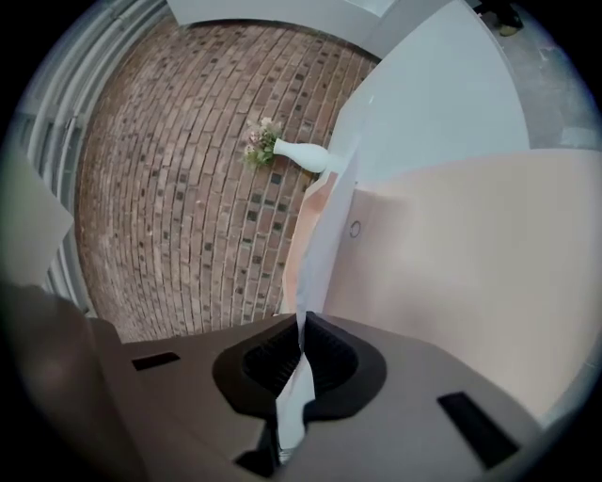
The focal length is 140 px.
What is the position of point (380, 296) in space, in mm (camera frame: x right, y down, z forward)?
(94, 66, 156)

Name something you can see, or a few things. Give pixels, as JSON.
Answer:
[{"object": "folder", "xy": [471, 274]}, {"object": "sheet", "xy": [324, 246]}]

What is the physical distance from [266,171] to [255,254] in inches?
15.42

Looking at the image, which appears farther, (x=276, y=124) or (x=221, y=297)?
(x=221, y=297)

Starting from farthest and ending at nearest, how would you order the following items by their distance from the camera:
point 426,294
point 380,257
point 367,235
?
1. point 367,235
2. point 380,257
3. point 426,294

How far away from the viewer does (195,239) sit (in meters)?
0.601

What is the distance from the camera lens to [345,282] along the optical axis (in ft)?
0.768

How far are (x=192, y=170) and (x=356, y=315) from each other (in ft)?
2.663

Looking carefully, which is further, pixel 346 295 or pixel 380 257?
pixel 346 295

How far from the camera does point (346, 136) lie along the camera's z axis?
0.389 metres

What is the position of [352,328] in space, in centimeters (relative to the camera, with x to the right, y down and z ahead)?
(3.1, 5.5, 8.1)

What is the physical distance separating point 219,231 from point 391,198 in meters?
0.679

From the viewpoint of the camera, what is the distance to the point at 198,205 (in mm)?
568

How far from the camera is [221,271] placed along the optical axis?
662 millimetres

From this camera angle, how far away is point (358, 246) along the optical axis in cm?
22.4

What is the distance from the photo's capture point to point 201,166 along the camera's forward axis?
52.9 centimetres

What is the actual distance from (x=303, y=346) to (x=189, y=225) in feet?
2.456

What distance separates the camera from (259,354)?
6.2 cm
